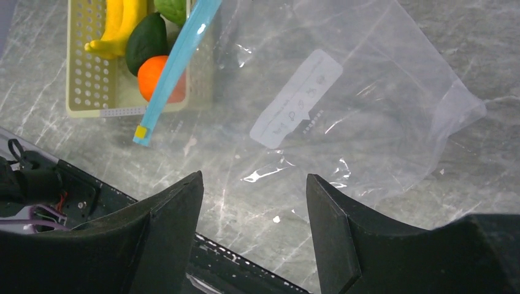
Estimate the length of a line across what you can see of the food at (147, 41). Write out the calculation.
Real span ≈ 7.3 cm
Edges: (125, 57), (165, 29)
Span in the image = √((165 − 125)² + (57 − 29)²) = 49 px
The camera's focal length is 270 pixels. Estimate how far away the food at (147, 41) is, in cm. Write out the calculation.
Depth = focal length × real span / span in the image = 270 × 7.3 / 49 = 40.2 cm
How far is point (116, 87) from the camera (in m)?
0.465
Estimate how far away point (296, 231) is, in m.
0.367
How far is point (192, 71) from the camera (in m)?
0.345
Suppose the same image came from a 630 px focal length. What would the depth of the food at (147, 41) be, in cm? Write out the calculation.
Depth = focal length × real span / span in the image = 630 × 7.3 / 49 = 93.9 cm
